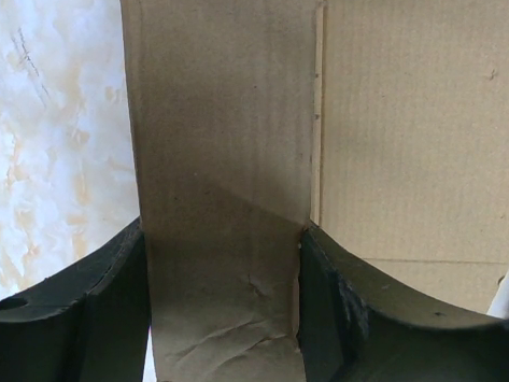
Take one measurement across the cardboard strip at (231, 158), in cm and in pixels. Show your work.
Real span ≈ 4.8 cm
Opposite edges: (136, 158), (310, 158)
Apparent span = 310 − 136 = 174 px
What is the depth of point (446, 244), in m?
0.197
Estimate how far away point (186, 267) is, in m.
0.124
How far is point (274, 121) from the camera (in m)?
0.112
